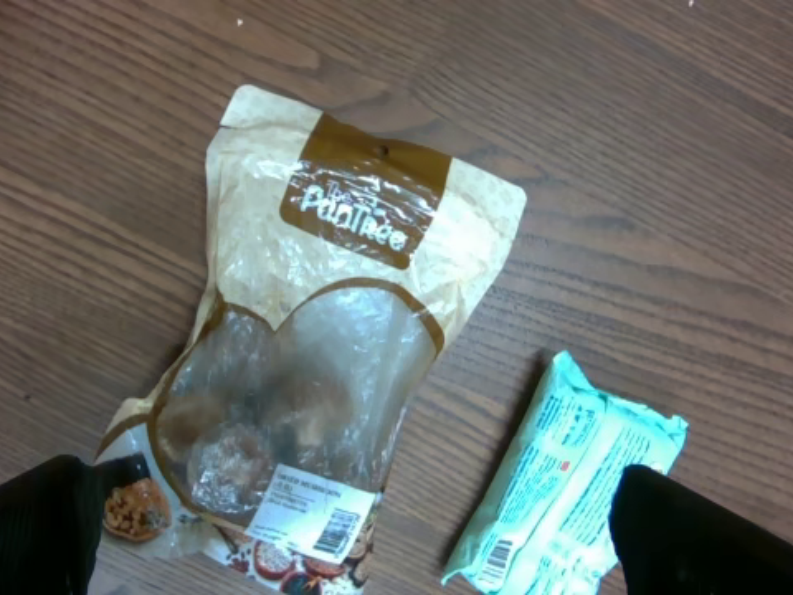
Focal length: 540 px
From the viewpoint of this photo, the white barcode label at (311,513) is 24 centimetres away.
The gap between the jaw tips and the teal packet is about 21 centimetres.
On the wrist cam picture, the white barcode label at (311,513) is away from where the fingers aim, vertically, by 12 centimetres down.
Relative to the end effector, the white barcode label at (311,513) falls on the left.
